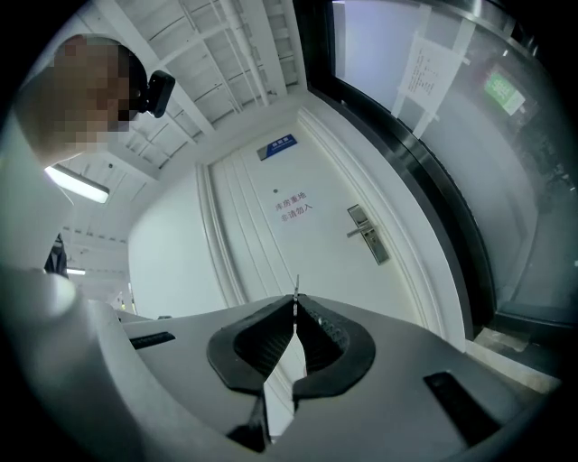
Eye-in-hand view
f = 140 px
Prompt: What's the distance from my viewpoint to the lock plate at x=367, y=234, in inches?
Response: 24.6in, roughly.

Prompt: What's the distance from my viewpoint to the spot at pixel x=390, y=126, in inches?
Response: 23.4in, roughly.

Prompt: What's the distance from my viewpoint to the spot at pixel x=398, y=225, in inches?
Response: 22.1in, roughly.

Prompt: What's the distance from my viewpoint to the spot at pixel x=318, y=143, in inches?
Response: 31.8in, roughly.

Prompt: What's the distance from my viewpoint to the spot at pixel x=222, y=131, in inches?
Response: 40.1in, roughly.

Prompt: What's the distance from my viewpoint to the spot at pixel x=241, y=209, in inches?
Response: 31.3in, roughly.

